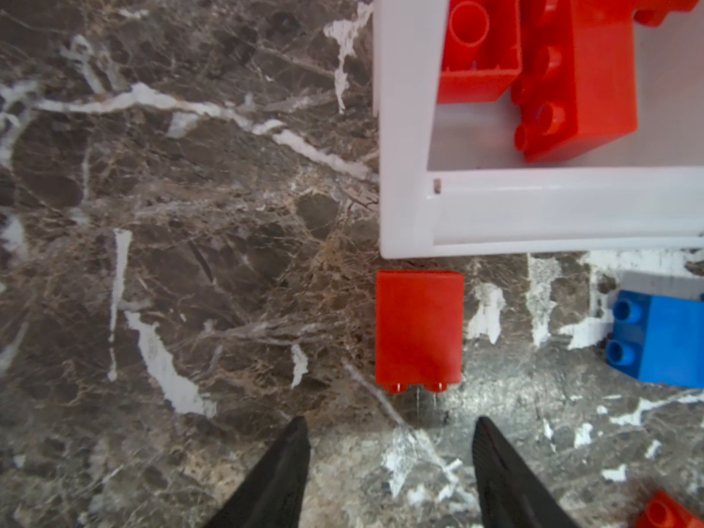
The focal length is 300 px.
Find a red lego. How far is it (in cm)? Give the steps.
Position in the image: (419, 328)
Opposite edges: (376, 331), (462, 332)
Span in pixels = sqrt((462 - 376)^2 + (332 - 331)^2) = 86 px
Physical span ≈ 3.1 cm
Depth = focal length * physical span / span in pixels = 300 * 3.1 / 86 = 10.8 cm
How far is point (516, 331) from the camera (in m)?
0.13
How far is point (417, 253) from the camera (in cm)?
9.0
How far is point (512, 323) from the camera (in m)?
0.13
